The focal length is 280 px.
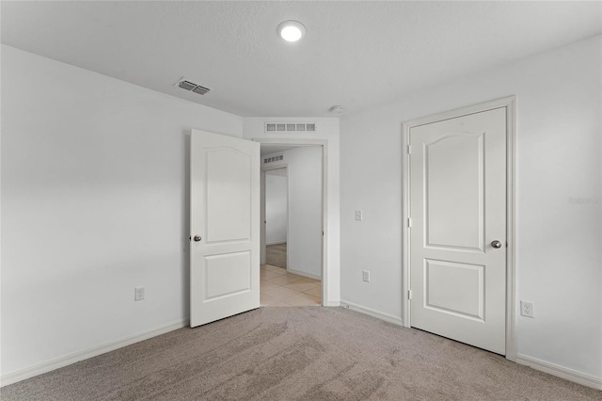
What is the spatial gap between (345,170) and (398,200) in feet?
2.59

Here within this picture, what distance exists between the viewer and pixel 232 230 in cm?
325

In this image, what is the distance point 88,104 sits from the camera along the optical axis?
238 centimetres

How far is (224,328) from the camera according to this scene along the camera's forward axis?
288cm

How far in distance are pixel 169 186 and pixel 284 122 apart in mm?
1570

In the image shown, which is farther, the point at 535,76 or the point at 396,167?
the point at 396,167

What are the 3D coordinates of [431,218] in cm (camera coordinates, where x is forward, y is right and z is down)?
(277, 128, 18)

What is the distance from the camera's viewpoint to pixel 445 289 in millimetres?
2678

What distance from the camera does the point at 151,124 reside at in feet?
9.07

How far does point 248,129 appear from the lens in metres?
3.57

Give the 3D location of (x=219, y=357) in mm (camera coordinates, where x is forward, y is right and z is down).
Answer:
(2334, -672, 1294)

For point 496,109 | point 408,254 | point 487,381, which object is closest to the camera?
point 487,381

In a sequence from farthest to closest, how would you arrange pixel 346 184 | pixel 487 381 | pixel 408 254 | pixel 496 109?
pixel 346 184 > pixel 408 254 > pixel 496 109 > pixel 487 381

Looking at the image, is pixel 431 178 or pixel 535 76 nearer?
pixel 535 76

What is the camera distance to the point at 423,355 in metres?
2.37

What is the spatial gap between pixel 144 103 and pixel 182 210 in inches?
43.6

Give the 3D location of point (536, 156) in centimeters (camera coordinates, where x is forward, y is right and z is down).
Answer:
(218, 182, -34)

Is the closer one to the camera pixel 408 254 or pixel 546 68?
pixel 546 68

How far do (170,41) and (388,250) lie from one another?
276cm

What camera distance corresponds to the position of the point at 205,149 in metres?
3.01

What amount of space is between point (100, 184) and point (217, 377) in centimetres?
185

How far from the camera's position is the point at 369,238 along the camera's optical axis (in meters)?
3.30

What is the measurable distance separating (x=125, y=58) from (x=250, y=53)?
38.9 inches
